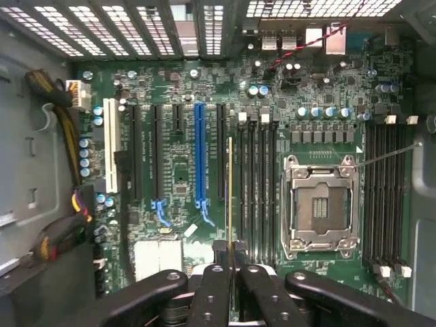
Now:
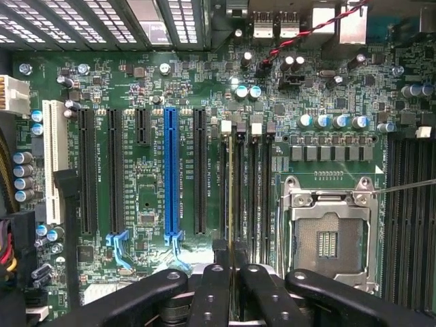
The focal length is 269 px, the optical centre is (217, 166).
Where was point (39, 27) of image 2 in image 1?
[104, 43]
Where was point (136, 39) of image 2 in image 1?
[174, 51]
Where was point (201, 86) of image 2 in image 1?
[222, 87]
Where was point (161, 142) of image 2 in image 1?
[192, 129]
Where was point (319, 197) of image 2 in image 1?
[313, 171]
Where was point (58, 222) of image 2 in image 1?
[115, 191]
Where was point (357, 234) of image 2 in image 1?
[343, 199]
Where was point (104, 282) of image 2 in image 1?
[147, 239]
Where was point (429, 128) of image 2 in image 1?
[394, 116]
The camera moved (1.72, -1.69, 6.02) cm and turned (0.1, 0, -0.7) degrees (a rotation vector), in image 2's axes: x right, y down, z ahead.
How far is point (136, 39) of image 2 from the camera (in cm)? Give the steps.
In image 1: (174, 51)
Lens distortion: small
With the camera's turn undone = (174, 51) rotated by (-0.1, 0, 0.7) degrees = (175, 51)
Shift in x = 175 - 136 = 39 px
Pixels from centre = 175 - 217 = -42 px
Depth = (focal length * move right - pixels from centre * move ahead) / shift = (269 * 1.72 - (-42) * 6.02) / 39 = (462.68 - (-252.84)) / 39 = 715.52 / 39 = 18.3 cm
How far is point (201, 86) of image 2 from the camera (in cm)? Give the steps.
In image 1: (222, 87)
Lens distortion: small
With the camera's turn undone = (222, 87) rotated by (-0.1, 0, 0.7) degrees = (223, 88)
Shift in x = 223 - 201 = 22 px
Pixels from centre = 223 - 217 = 6 px
Depth = (focal length * move right - pixels from centre * move ahead) / shift = (269 * 1.72 - 6 * 6.02) / 22 = (462.68 - 36.12) / 22 = 426.56 / 22 = 19.4 cm
